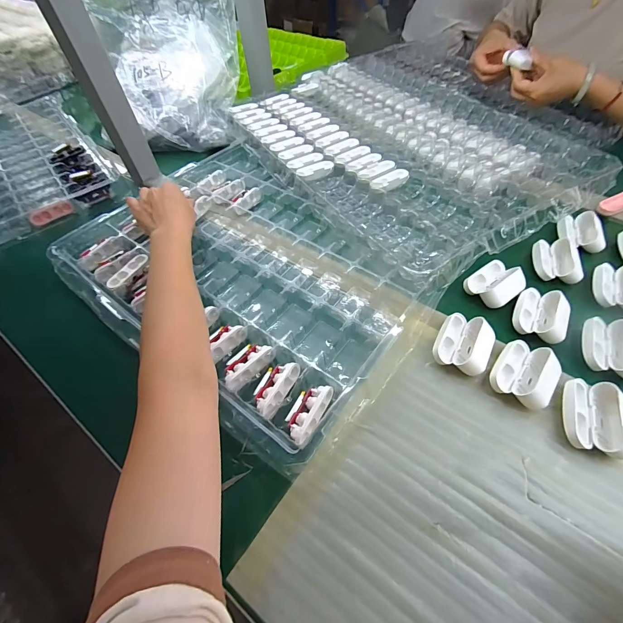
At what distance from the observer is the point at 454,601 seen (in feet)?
0.788

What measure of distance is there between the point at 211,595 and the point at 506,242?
42.9 centimetres

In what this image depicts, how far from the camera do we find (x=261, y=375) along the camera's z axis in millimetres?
339

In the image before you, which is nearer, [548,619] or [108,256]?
[548,619]

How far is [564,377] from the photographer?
0.328m

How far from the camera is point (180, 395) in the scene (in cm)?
24.1

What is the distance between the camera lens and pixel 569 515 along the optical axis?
0.879 feet

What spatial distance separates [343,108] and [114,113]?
431 millimetres

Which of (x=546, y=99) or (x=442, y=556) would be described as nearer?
(x=442, y=556)

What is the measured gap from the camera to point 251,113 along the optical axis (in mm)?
651

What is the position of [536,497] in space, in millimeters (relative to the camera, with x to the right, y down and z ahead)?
(192, 159, 277)

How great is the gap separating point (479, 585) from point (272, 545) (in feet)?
0.526

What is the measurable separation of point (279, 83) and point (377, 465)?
34.43 inches

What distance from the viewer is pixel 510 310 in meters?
0.389

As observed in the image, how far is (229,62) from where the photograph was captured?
0.651m

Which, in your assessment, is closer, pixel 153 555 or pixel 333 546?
pixel 153 555

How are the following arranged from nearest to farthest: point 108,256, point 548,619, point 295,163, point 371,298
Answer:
1. point 548,619
2. point 371,298
3. point 108,256
4. point 295,163

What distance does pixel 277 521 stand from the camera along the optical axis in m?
0.278

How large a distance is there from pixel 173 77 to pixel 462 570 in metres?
0.850

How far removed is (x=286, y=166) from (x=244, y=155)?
0.158 metres

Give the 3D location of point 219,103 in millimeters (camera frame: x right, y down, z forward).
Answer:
(-181, -407, 636)

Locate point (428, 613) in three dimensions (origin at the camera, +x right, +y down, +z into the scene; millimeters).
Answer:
(85, 220, 237)

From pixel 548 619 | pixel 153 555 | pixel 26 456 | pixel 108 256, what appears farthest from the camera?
pixel 26 456
